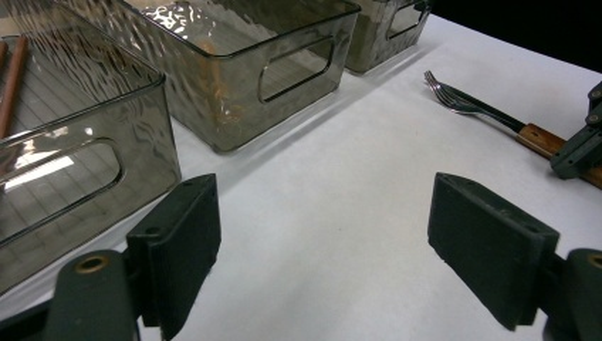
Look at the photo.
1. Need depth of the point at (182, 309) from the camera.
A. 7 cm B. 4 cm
A
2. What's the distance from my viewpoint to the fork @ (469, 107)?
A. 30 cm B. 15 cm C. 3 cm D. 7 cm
A
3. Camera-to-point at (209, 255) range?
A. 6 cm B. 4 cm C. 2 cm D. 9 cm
D
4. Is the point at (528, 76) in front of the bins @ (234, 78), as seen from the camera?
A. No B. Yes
A
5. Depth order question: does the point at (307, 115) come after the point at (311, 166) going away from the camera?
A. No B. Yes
B
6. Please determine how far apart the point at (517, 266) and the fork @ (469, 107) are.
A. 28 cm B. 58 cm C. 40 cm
A
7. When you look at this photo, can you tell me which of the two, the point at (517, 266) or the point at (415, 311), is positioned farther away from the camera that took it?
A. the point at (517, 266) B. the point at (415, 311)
B
